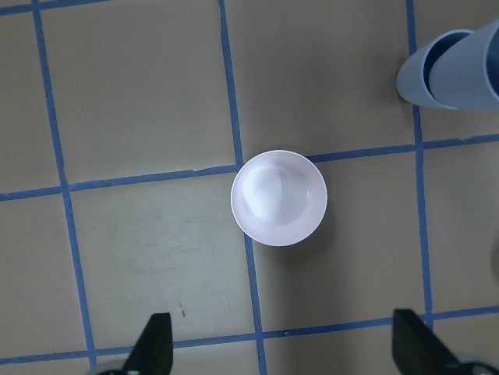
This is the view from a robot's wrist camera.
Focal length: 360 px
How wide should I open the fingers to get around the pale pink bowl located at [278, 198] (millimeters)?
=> The real width of the pale pink bowl located at [278, 198] is roughly 121 mm.
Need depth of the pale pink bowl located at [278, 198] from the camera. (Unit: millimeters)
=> In camera coordinates, the pale pink bowl located at [278, 198] has a depth of 489 mm.
